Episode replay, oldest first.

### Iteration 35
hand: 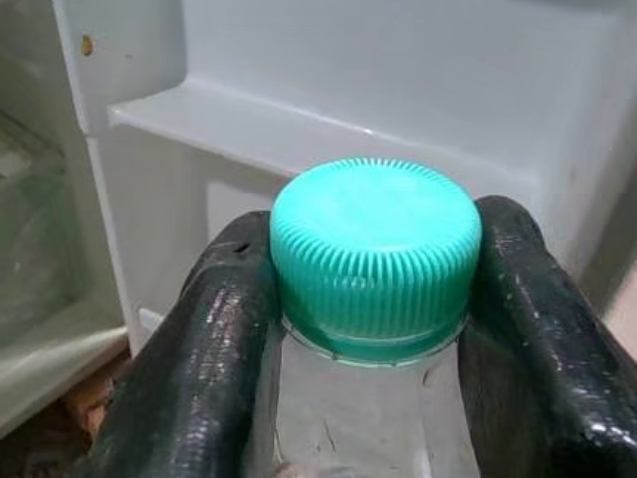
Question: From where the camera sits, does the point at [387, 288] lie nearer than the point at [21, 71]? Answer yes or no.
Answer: Yes

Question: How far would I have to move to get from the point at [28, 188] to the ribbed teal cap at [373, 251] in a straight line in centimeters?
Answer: 65.8


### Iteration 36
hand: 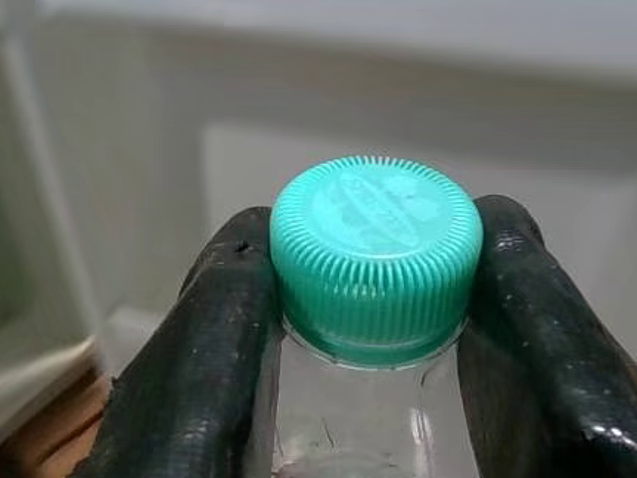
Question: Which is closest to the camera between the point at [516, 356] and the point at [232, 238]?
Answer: point at [516, 356]

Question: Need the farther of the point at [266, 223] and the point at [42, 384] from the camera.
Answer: point at [42, 384]

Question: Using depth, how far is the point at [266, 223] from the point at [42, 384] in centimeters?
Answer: 55.9

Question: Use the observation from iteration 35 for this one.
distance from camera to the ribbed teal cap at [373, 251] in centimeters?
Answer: 7.6

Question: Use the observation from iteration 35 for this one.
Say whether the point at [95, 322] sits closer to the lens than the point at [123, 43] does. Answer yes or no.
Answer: No


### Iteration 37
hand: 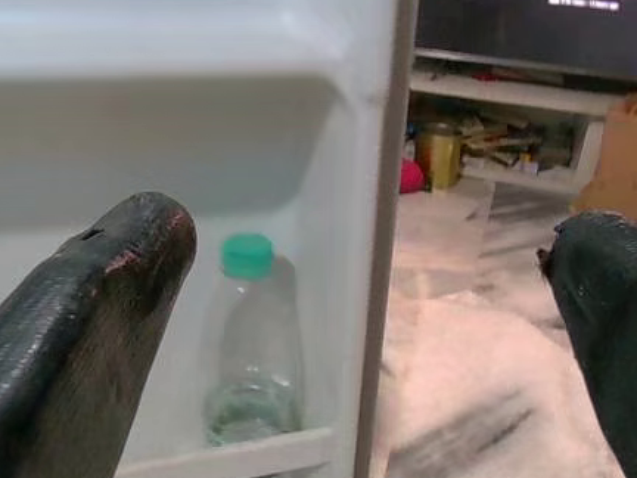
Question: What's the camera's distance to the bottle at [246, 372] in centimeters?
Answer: 38.6

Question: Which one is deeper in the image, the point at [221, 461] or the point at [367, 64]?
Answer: point at [221, 461]

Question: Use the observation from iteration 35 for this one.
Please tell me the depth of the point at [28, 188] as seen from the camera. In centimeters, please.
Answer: 64.4

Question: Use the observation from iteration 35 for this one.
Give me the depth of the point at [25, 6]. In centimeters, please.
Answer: 54.0

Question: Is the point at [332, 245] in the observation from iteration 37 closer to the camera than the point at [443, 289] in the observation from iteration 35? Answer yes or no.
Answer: No

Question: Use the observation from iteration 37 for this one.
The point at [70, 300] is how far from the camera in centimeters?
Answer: 6.6

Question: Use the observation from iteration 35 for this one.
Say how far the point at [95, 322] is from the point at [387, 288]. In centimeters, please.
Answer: 76.3

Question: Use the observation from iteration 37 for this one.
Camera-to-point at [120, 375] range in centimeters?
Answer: 7.4

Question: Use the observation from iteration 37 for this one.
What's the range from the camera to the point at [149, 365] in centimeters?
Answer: 8.7

